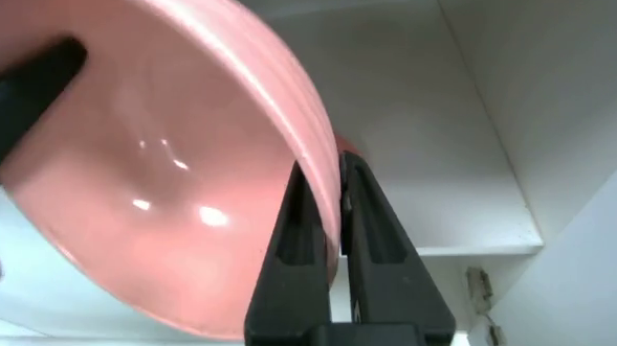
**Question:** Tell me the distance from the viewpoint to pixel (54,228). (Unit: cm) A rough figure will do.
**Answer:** Depth: 15 centimeters.

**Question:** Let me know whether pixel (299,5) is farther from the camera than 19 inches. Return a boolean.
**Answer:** True

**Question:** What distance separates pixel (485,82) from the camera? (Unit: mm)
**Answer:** Somewhere near 421 millimeters.

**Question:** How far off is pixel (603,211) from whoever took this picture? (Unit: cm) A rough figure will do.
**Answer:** I'd say 24 centimeters.

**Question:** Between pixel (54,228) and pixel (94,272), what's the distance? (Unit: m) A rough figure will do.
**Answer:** That's roughly 0.03 meters.

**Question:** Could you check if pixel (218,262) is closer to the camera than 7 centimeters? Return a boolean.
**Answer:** False

